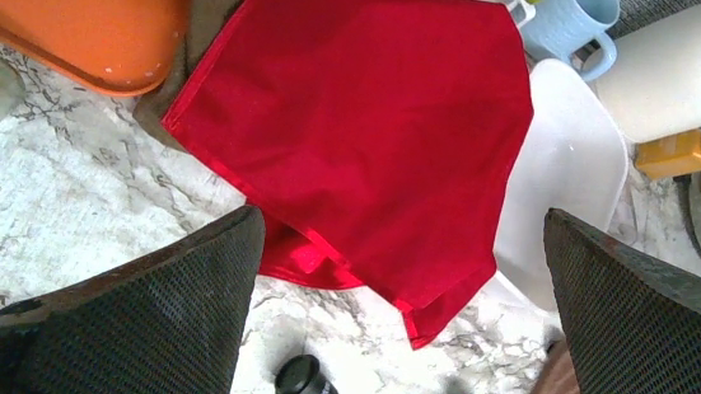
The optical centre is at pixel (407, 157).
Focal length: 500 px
What are the components, in centimeters, of the vector that starts at the fingertips and ends at the blue mug? Use camera axes x right, y down, z forward.
(18.2, -17.0, 35.7)

